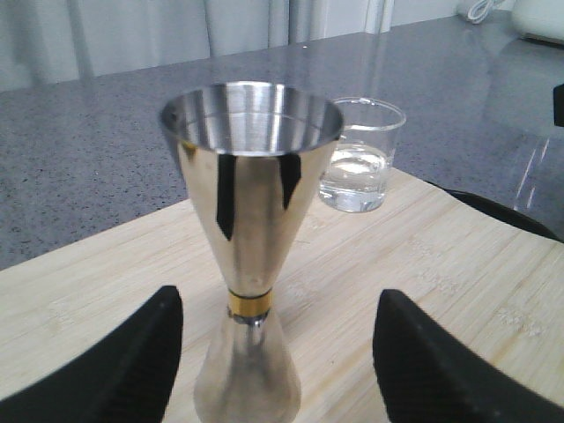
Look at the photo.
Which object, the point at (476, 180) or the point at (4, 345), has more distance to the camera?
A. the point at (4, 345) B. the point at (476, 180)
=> B.
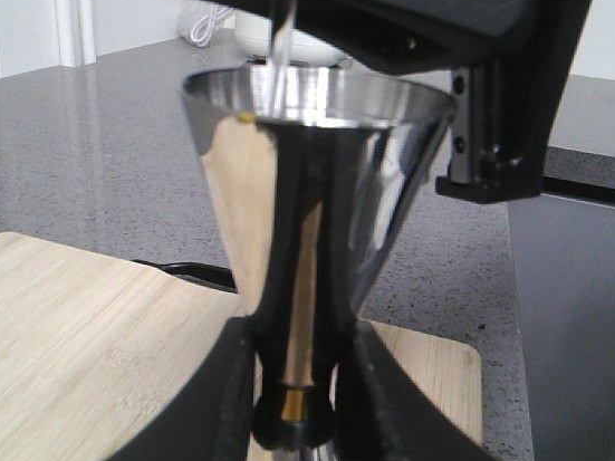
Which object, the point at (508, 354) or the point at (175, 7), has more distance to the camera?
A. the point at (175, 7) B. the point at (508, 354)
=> A.
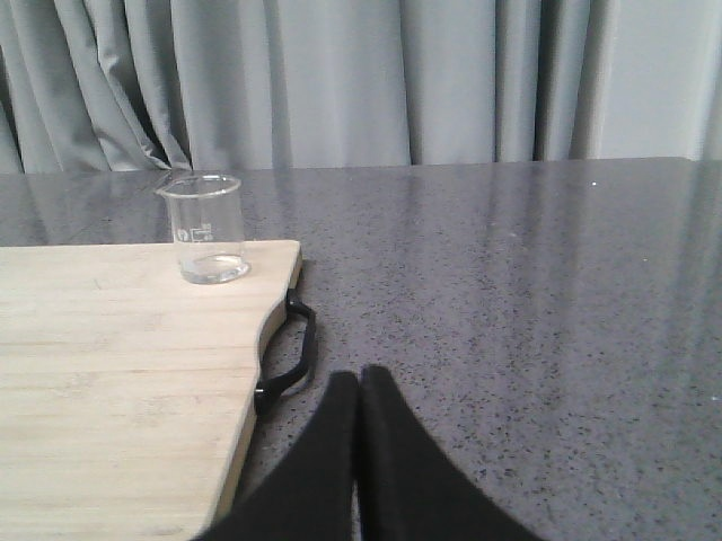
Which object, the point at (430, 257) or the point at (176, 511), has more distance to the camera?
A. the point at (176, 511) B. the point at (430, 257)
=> B.
